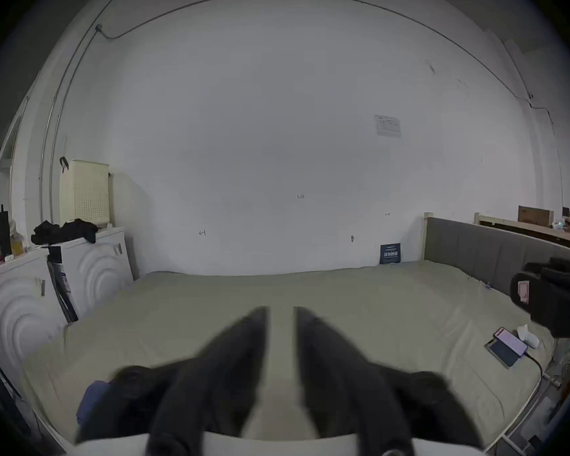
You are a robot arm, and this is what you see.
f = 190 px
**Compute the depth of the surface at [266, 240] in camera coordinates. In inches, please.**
46.1 in.

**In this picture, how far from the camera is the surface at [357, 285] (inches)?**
35.0 in.

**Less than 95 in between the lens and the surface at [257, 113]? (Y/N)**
Y.

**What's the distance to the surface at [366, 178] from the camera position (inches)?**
45.1 in.

